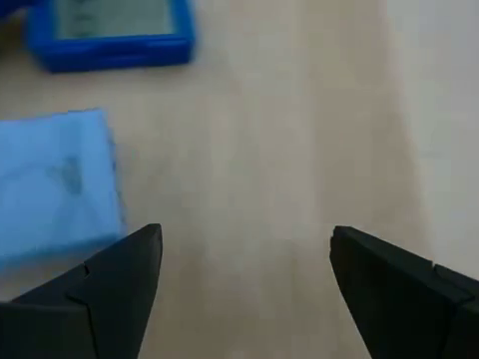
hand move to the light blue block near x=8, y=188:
0.071 m to the left; 0.020 m up; 0.008 m back
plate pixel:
no plate visible
